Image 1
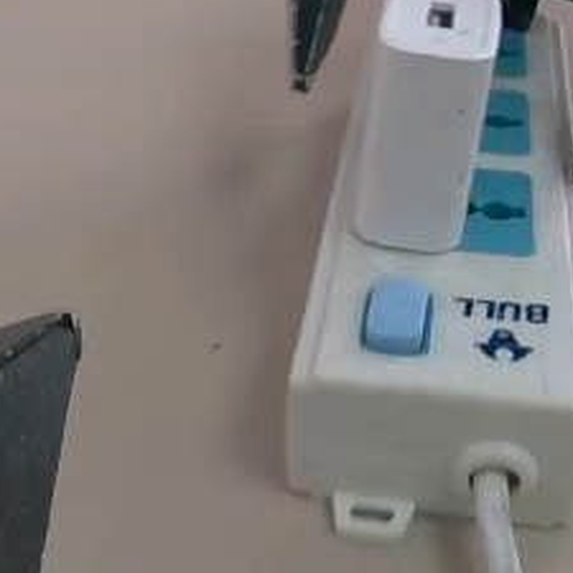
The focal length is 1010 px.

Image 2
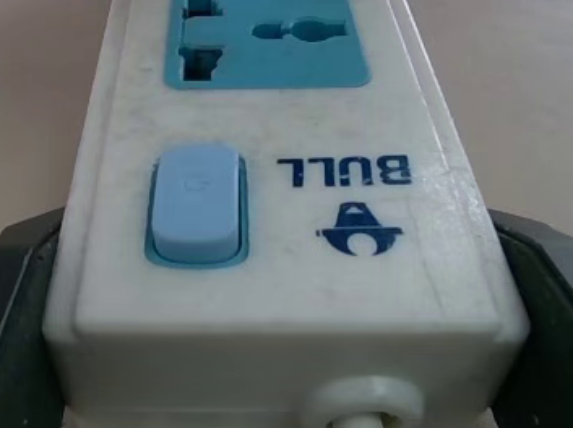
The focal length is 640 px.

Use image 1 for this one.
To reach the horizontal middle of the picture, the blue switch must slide left.
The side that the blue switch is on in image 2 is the left.
